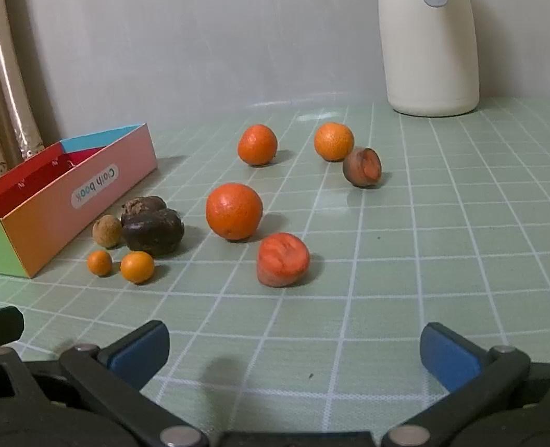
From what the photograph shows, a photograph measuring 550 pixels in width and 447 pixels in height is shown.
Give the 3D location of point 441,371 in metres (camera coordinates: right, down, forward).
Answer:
(0.051, 0.046, 0.105)

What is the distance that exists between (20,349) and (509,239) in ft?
0.999

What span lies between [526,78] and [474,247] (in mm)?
446

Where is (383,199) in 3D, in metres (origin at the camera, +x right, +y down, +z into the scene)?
(0.080, -0.018, 0.278)

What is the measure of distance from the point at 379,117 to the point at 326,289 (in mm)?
344

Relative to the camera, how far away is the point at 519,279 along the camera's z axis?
0.170 meters

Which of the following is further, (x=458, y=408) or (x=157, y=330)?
(x=157, y=330)

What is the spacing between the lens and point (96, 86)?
2.307ft

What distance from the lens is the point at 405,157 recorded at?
0.343m

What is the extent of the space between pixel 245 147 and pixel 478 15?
0.407m

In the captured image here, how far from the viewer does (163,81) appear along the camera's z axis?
660mm

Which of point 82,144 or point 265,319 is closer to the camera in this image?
point 265,319

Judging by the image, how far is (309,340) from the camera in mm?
168

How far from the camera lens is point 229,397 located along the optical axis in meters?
0.146

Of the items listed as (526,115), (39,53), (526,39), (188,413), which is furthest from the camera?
(39,53)

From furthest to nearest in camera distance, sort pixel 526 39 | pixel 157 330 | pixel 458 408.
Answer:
pixel 526 39 > pixel 157 330 > pixel 458 408

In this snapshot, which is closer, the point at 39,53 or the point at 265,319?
the point at 265,319

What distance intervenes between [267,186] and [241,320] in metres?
0.172

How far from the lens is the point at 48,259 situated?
293 mm

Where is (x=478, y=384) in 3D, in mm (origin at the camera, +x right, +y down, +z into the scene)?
(41, 32, 65)

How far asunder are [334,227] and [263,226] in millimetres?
52

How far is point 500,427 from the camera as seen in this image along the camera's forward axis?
0.163 ft

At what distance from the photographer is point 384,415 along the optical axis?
0.406 ft
